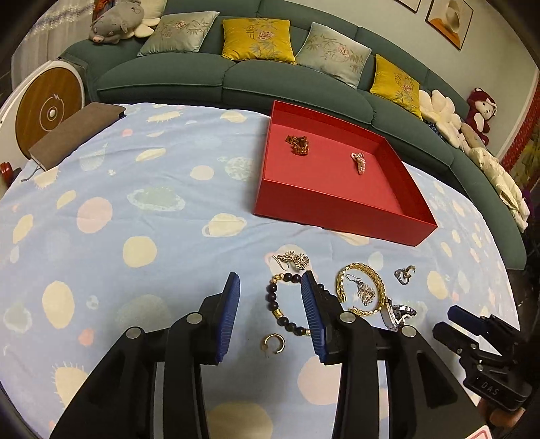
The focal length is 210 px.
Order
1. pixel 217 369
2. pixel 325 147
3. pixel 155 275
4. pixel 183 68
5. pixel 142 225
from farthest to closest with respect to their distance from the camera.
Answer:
pixel 183 68 → pixel 325 147 → pixel 142 225 → pixel 155 275 → pixel 217 369

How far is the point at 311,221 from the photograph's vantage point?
225mm

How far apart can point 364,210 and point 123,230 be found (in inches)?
9.84

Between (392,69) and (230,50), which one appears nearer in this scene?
(230,50)

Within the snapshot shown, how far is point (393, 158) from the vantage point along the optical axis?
332mm

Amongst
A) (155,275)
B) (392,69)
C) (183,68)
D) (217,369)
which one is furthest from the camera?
(392,69)

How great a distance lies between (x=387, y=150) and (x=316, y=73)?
841 millimetres

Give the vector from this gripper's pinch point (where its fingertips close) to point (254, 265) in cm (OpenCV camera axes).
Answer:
(-1.5, 0.0, 5.7)

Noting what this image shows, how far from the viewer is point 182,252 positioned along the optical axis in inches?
6.99

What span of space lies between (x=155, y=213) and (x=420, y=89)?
190.5 cm

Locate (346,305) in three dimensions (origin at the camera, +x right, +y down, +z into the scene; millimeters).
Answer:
(72, 75, 182)

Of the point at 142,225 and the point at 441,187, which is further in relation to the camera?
the point at 441,187

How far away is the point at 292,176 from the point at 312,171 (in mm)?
38

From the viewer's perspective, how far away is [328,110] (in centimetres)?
80.0

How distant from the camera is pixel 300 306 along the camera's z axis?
0.570ft

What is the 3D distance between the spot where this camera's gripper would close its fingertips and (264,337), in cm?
5.7

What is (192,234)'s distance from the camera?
0.19 m

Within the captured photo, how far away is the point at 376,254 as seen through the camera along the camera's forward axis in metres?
0.23

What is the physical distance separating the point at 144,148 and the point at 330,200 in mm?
263

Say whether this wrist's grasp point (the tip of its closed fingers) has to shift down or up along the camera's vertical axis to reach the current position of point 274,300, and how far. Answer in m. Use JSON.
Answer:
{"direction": "down", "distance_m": 0.027}

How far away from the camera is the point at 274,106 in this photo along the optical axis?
33.8cm

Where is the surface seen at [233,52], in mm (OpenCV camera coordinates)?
(-205, -941, 826)

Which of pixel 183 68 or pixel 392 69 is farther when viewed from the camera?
pixel 392 69

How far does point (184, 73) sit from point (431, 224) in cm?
99.6

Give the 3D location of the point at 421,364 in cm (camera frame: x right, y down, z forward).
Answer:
(5.5, 5.0, 4.9)

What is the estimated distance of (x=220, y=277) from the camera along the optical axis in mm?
173

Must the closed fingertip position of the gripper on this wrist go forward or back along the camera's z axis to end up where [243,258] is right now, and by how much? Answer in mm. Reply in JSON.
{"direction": "forward", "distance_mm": 58}
